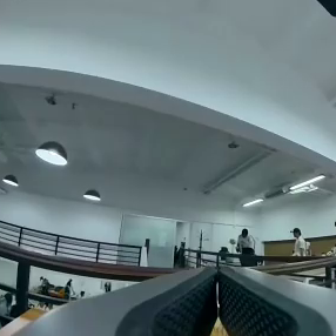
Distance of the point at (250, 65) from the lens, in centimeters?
172.2 cm
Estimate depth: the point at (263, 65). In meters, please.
1.800 m
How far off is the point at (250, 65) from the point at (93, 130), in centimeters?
293.5 cm
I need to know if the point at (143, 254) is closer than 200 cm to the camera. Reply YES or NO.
NO
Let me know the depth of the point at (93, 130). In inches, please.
136.6 in
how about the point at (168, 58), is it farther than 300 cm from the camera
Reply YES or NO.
NO
